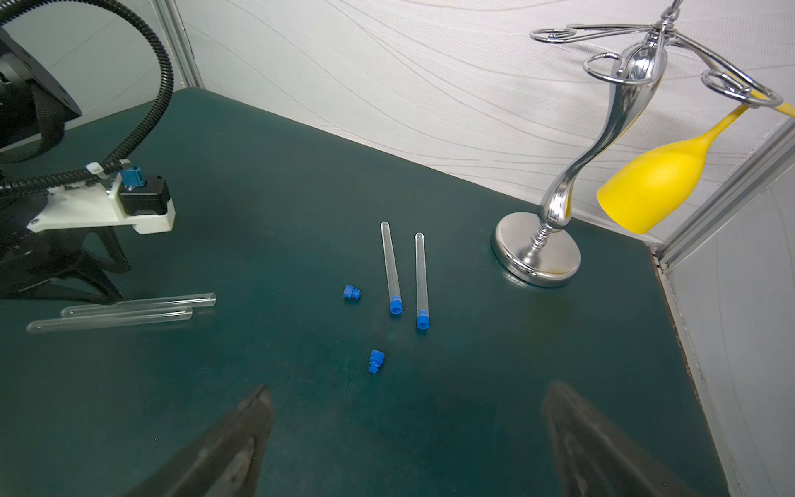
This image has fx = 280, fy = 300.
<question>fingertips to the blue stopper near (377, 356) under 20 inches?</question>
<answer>Yes</answer>
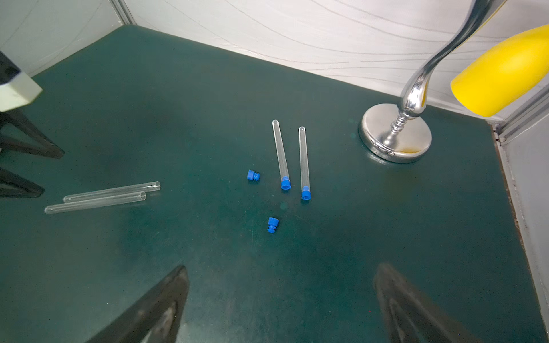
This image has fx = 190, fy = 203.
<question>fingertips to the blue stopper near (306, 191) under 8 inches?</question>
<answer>No</answer>
